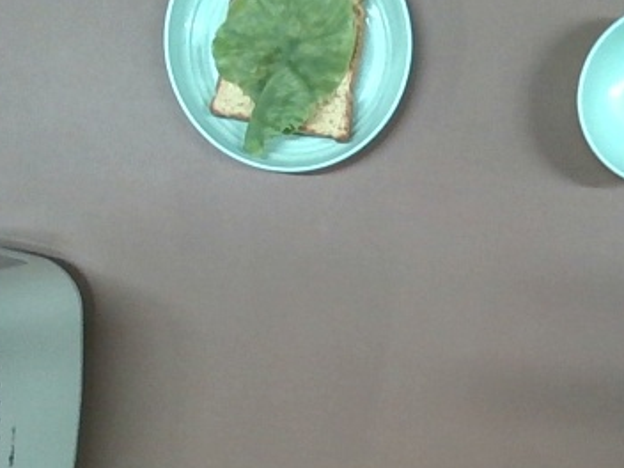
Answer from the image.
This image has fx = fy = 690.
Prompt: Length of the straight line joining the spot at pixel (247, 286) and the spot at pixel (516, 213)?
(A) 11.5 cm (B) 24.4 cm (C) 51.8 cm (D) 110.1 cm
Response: (B) 24.4 cm

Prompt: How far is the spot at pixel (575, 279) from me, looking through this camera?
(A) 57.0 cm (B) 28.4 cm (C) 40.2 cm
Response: (A) 57.0 cm

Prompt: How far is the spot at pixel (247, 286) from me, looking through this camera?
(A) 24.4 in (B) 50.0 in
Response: (A) 24.4 in

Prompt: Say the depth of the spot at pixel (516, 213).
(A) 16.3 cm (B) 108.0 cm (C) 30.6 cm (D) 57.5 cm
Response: (D) 57.5 cm

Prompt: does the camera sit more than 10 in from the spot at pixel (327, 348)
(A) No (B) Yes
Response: (B) Yes

